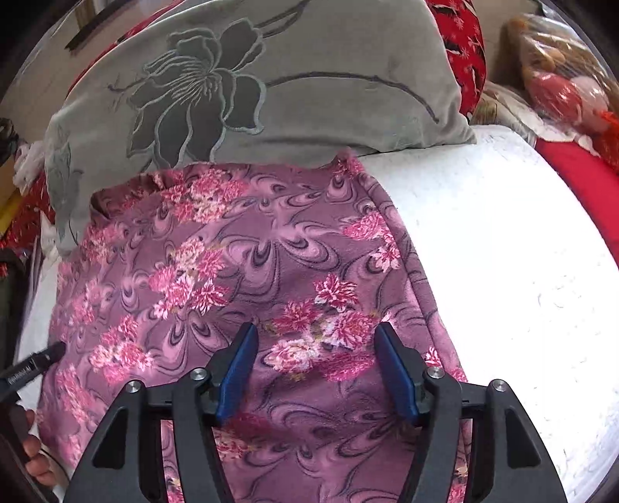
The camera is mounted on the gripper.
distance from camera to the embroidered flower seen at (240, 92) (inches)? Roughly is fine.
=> 7 in.
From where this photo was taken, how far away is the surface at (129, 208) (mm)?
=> Close to 206 mm.
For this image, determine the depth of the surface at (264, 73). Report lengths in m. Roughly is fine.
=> I'd estimate 0.17 m.
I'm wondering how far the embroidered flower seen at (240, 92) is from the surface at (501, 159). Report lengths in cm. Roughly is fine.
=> The distance is about 33 cm.
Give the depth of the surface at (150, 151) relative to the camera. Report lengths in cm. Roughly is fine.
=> It's about 20 cm away.
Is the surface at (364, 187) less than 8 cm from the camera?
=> no
